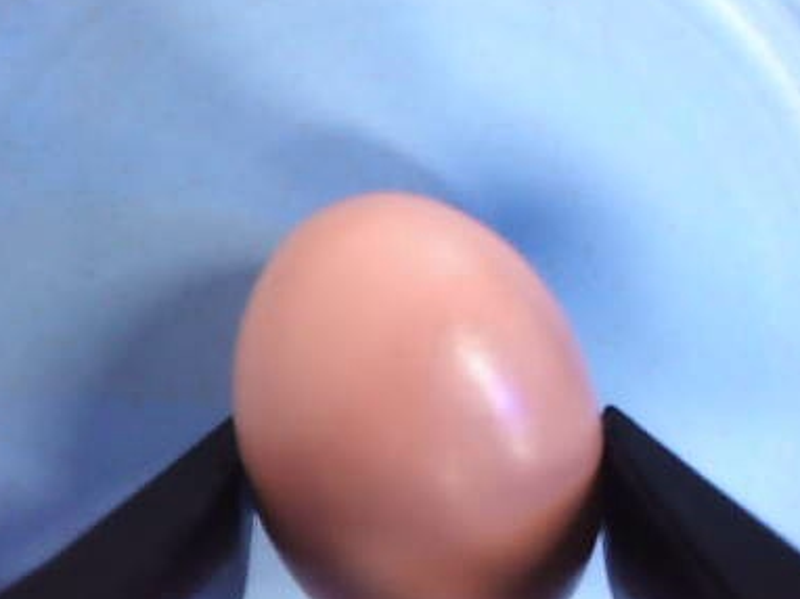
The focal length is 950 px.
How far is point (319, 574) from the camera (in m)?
0.104
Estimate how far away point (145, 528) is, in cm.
9.2
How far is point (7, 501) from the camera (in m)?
0.130
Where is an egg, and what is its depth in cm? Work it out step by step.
Pixel: (419, 436)
Edges: (252, 482), (585, 376)
Size in the image = sqrt((585 - 252)^2 + (482 - 376)^2) = 349 px
Real size: about 4.0 cm
Distance from the camera = focal length * real size / size in the image = 950 * 4.0 / 349 = 10.9 cm
